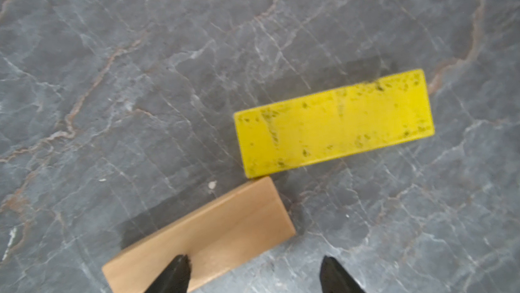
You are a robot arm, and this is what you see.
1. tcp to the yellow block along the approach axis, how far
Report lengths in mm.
Estimated 28mm.
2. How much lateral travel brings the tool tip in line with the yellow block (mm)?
Something like 35mm to the right.
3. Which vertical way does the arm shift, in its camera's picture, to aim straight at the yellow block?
That's a move up.
